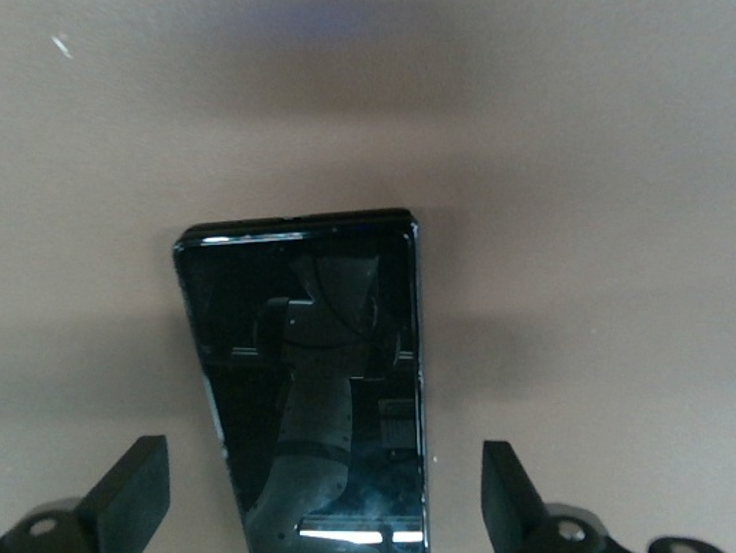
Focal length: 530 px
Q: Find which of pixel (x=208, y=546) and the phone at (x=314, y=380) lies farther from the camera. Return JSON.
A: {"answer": "pixel (x=208, y=546)"}
